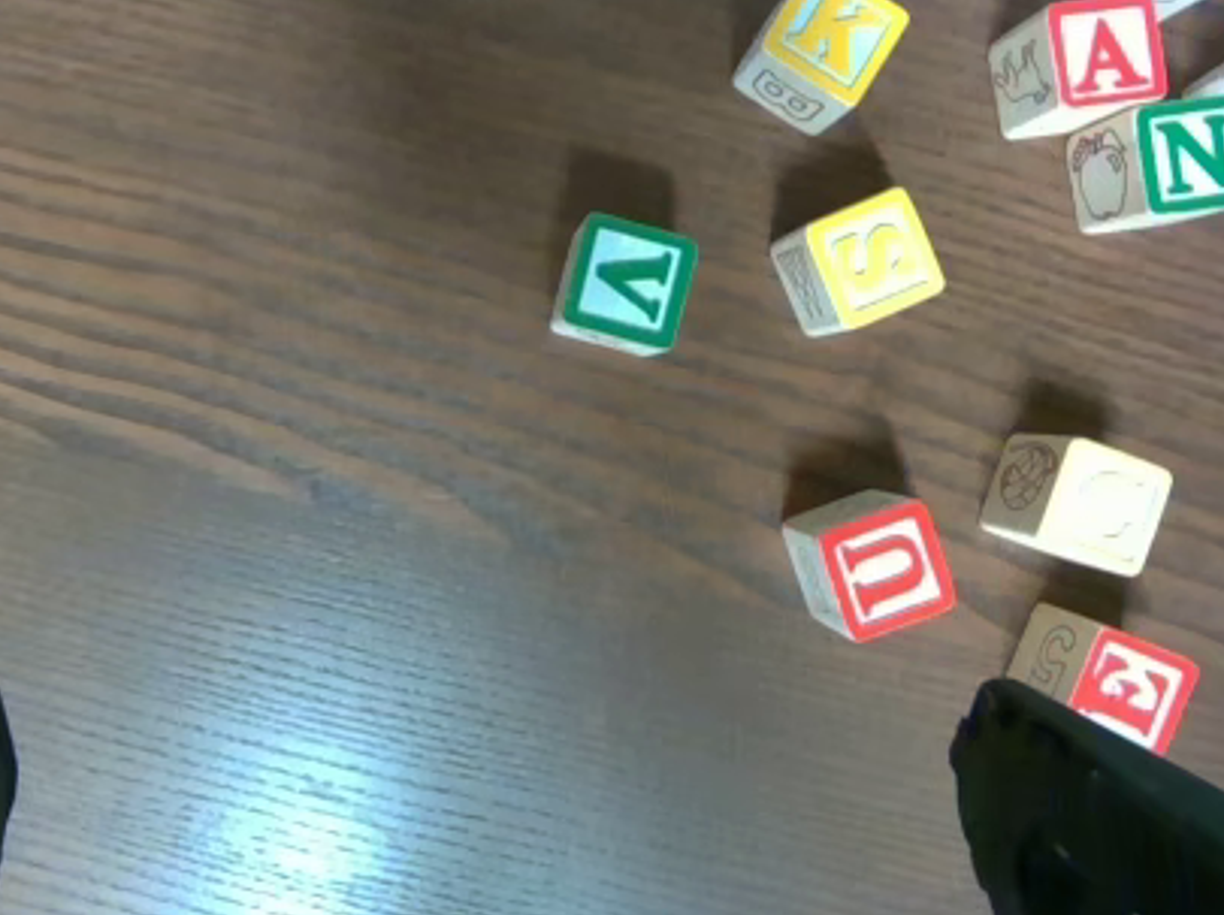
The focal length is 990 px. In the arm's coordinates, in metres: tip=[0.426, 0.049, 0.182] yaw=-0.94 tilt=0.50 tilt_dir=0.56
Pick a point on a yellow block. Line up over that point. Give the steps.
Yellow block: at (835, 31)
Going straight down, the gripper lands at: (448, 539)
Error right in the image ≈ 0.102 m
Error up in the image ≈ 0.138 m
Image right, in the arm's axes = (cos(yaw), sin(yaw)) = (cos(-0.94), sin(-0.94)) = (0.590, -0.808)
Image up, in the arm's axes = (-sin(yaw), cos(yaw)) = (0.808, 0.590)
Move = error right × image right + error up × image up = 0.102 × (0.590, -0.808) + 0.138 × (0.808, 0.590) = (0.172, -0.001) m
Goal = tip + move = (0.426, 0.049) + (0.172, -0.001) = (0.598, 0.048) m
Distance to move = √(0.172² + (-0.001)²) = 0.172 m
Already lined up (within 0.02 m)? 0.172 ≥ 0.02, so no
